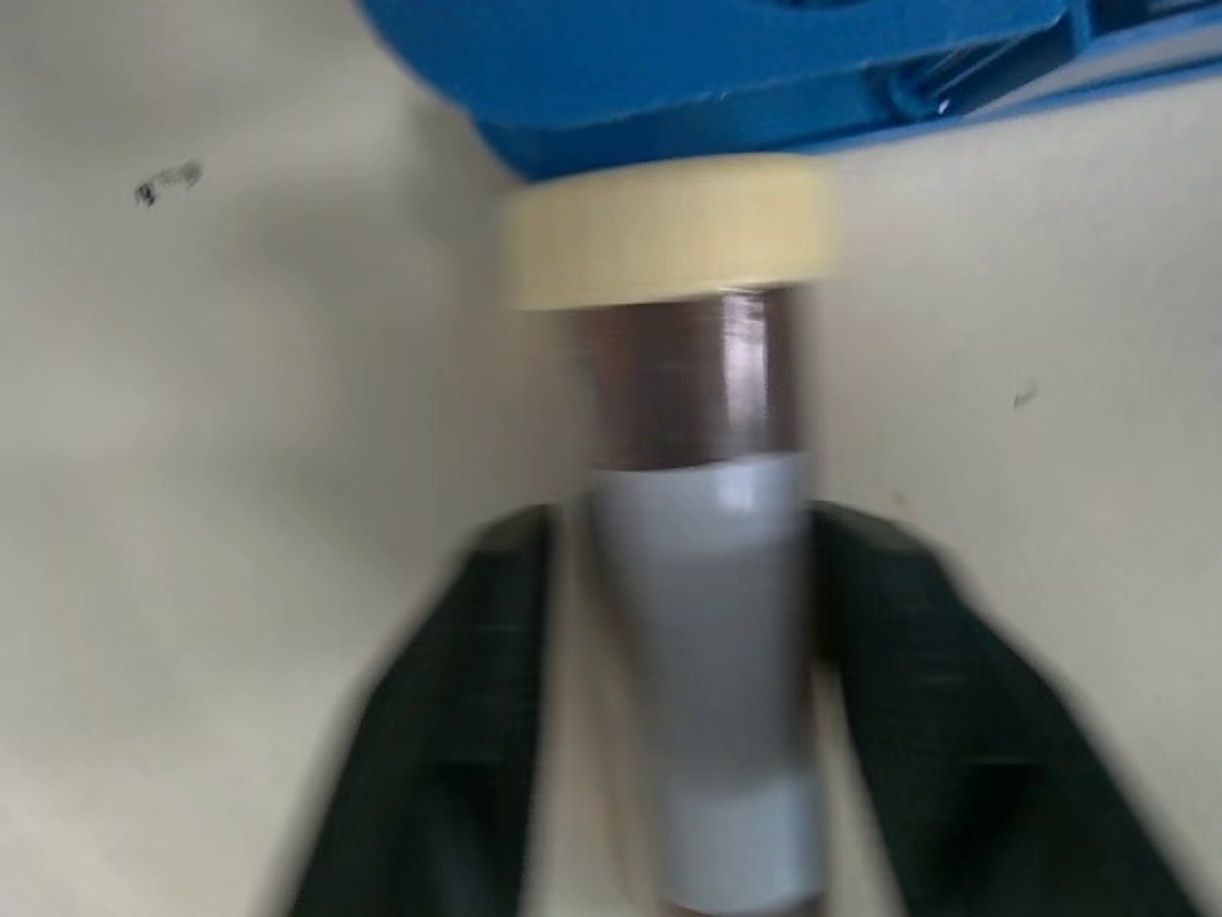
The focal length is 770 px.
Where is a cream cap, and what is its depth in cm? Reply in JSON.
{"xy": [680, 228], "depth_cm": 7.5}
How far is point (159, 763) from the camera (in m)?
0.12
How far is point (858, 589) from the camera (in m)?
0.08
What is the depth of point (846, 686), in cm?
8.4
